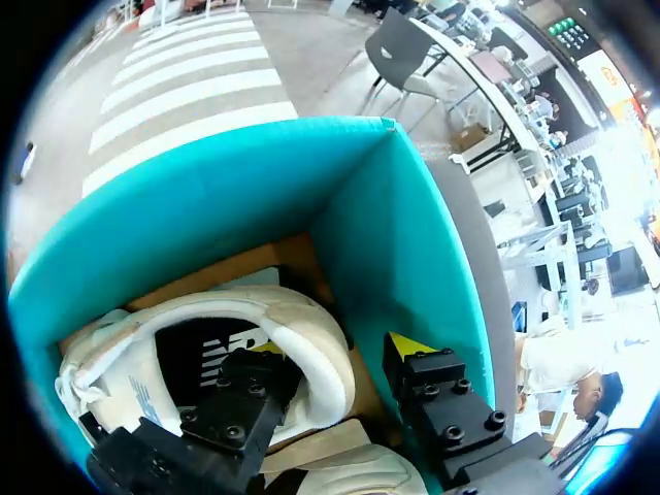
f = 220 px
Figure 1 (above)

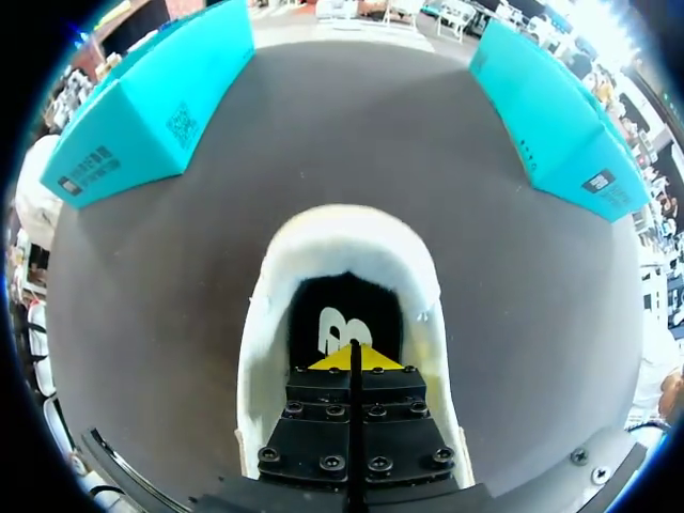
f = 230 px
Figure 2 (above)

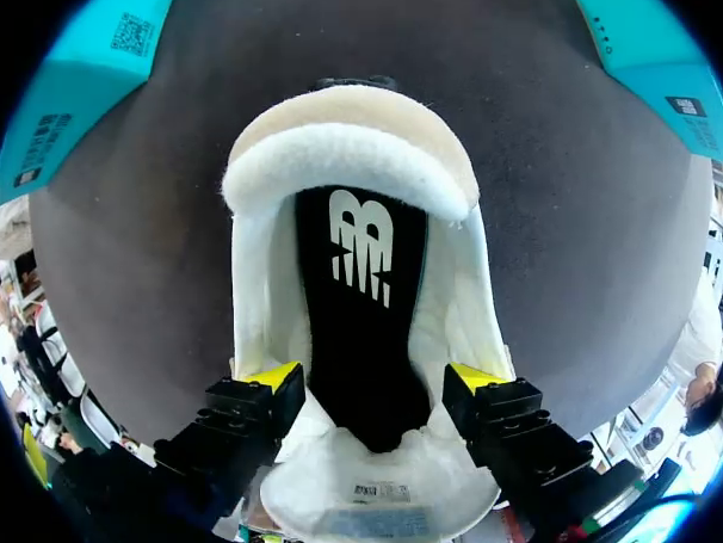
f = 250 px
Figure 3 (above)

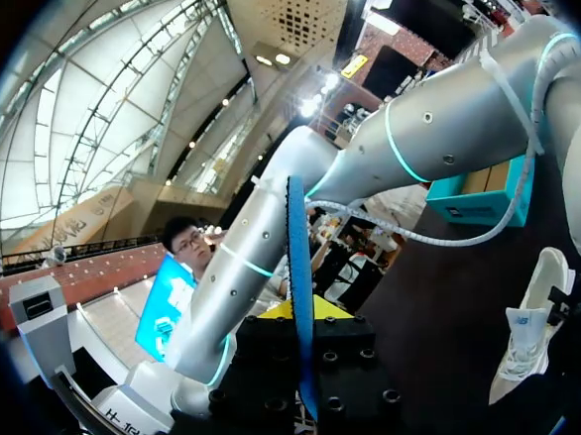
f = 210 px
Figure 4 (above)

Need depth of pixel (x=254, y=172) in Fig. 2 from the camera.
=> 0.182 m
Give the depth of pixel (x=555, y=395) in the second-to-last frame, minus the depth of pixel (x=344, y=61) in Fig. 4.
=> -4.665 m
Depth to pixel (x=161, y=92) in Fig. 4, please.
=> 3.324 m
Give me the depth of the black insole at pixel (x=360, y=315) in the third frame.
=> 0.129 m
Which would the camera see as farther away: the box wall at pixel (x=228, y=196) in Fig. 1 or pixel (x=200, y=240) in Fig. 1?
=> pixel (x=200, y=240) in Fig. 1
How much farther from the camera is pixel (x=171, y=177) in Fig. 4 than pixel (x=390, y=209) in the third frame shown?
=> 4.999 m
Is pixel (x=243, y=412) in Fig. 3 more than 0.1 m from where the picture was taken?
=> no
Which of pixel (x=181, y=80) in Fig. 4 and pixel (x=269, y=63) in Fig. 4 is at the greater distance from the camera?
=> pixel (x=269, y=63) in Fig. 4
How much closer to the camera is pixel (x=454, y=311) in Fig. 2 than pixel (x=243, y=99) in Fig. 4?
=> 5.536 m
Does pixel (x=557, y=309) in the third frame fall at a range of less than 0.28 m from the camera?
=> yes
